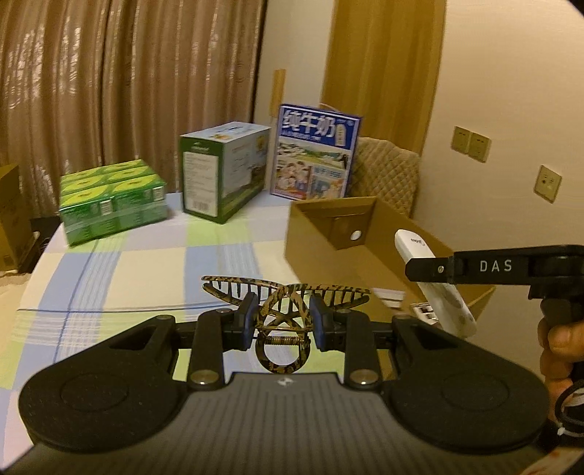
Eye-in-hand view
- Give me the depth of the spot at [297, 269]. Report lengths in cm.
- ~51.0cm
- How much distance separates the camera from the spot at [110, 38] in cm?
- ~91.2cm
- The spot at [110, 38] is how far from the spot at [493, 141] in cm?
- ~177.1cm
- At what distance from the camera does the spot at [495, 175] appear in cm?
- ~69.9cm
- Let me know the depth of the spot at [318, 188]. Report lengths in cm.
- ~77.2cm
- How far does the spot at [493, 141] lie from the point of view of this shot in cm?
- ~68.1cm
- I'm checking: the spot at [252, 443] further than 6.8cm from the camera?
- no
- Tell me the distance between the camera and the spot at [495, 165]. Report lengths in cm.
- ~69.5cm
